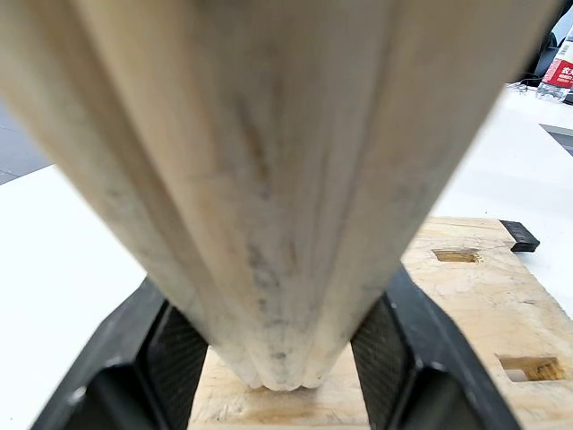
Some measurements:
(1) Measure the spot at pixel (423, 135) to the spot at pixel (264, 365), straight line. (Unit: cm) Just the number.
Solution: 7.5
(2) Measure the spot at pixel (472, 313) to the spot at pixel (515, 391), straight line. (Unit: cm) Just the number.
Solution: 3.8
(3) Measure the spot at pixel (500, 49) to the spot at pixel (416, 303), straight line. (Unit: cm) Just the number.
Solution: 4.8
